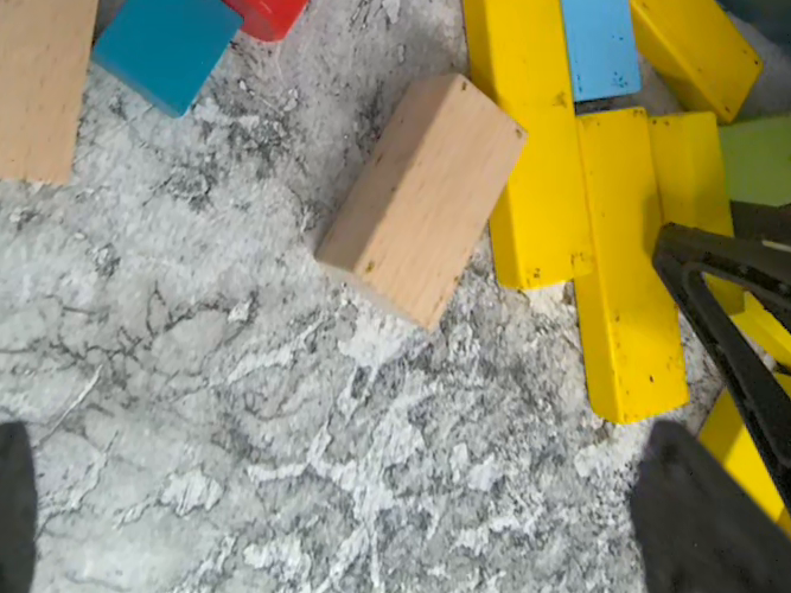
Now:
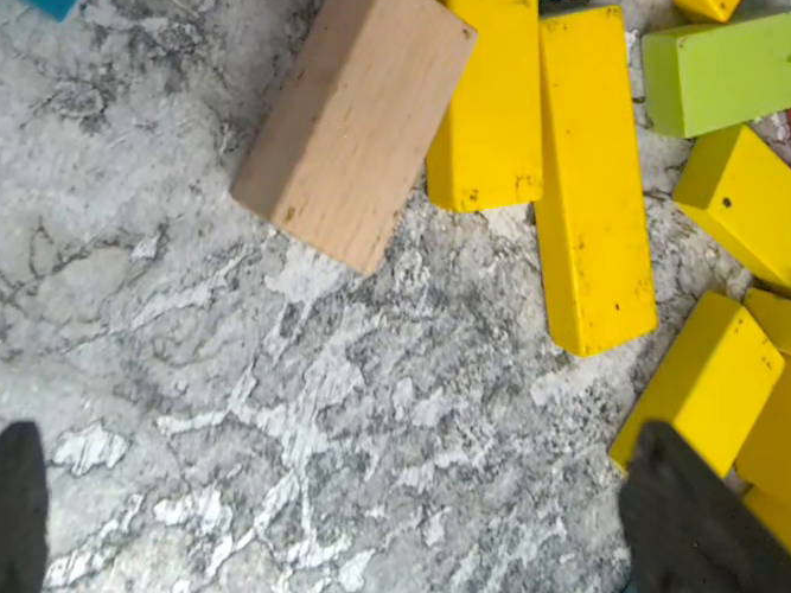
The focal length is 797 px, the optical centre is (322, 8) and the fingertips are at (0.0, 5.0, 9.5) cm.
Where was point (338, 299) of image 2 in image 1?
[400, 365]
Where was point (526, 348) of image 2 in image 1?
[568, 420]
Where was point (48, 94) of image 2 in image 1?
[164, 177]
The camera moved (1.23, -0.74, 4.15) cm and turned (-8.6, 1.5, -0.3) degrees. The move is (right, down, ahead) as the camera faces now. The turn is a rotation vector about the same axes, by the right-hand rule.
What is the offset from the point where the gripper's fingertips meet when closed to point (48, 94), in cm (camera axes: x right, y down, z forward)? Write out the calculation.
Same point in image 1: (164, 177)
Lens distortion: small
With the camera's turn undone = (164, 177) rotated by (8.6, -1.5, 0.3) degrees = (145, 55)
Disparity in x = 145 - 48 = 97 px
Pixels from centre = 145 - 322 = -177 px
Depth = (focal length × move right - pixels from centre × move ahead) / disparity = (797 × 1.23 - (-177) × 4.15) / 97 = (980.31 - (-734.55)) / 97 = 1714.86 / 97 = 17.7 cm
Right of the camera = (x - centre x) × depth / focal length = (48 - 322) × 17.7 / 797 = -6.1 cm
Down from the camera = (y - centre y) × depth / focal length = (94 - 8) × 17.7 / 797 = 1.9 cm
From the fingertips = (right, down, depth) - fingertips = (-6.1, 1.9, 17.7) - (0.0, 5.0, 9.5) = (-6.1, -3.1, 8.2) cm
Between the fingers? no
